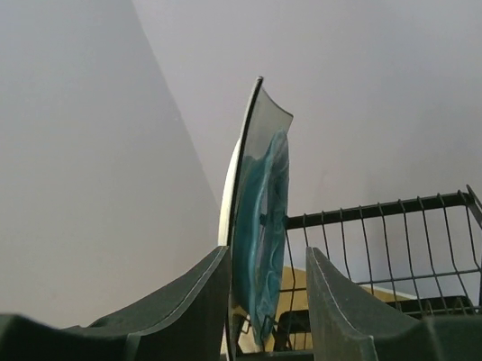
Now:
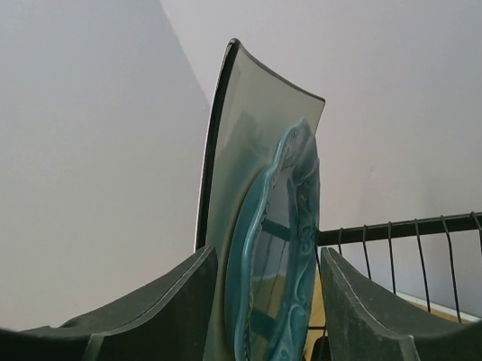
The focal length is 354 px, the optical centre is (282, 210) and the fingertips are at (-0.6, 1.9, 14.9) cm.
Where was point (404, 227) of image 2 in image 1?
[351, 212]
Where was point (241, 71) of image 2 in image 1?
[260, 103]
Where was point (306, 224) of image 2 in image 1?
[278, 209]
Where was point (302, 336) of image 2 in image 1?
[276, 297]
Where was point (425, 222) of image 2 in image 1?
[367, 208]
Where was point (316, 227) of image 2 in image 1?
[285, 213]
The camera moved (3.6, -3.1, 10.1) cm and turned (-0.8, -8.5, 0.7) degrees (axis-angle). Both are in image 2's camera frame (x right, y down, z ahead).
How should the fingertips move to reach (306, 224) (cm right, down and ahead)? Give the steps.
In image 1: (278, 209)
Lens distortion: small
Corrected for the turn = (278, 209) rotated by (0.8, 8.5, -0.7) degrees = (331, 204)
Shift in x = 331 − 306 = 25 px
Pixels from centre = 331 − 282 = 49 px
Depth = (focal length × move right − pixels from centre × move ahead) ÷ shift = (354 × 3.6 − 49 × 10.1) ÷ 25 = (1274.4 − 494.9) ÷ 25 = 779.5 ÷ 25 = 31.2 cm
Right of the camera = (x − centre x) × depth ÷ focal length = (306 − 282) × 31.2 ÷ 354 = 2.1 cm
Down from the camera = (y − centre y) × depth ÷ focal length = (224 − 210) × 31.2 ÷ 354 = 1.2 cm
Offset = (right, down, depth) − fingertips = (2.1, 1.2, 31.2) − (-0.6, 1.9, 14.9) = (2.7, -0.7, 16.3) cm
If I closed now, would that point be between the fingertips? no
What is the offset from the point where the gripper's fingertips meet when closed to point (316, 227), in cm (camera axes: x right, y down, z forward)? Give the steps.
In image 1: (285, 213)
Lens distortion: small
Corrected for the turn = (285, 213) rotated by (0.8, 8.5, -0.7) degrees = (338, 208)
Shift in x = 338 − 316 = 22 px
Pixels from centre = 338 − 282 = 56 px
Depth = (focal length × move right − pixels from centre × move ahead) ÷ shift = (354 × 3.6 − 56 × 10.1) ÷ 22 = (1274.4 − 565.6) ÷ 22 = 708.8 ÷ 22 = 32.2 cm
Right of the camera = (x − centre x) × depth ÷ focal length = (316 − 282) × 32.2 ÷ 354 = 3.1 cm
Down from the camera = (y − centre y) × depth ÷ focal length = (227 − 210) × 32.2 ÷ 354 = 1.5 cm
Offset = (right, down, depth) − fingertips = (3.1, 1.5, 32.2) − (-0.6, 1.9, 14.9) = (3.7, -0.4, 17.3) cm
If I closed now, would that point be between the fingertips? no
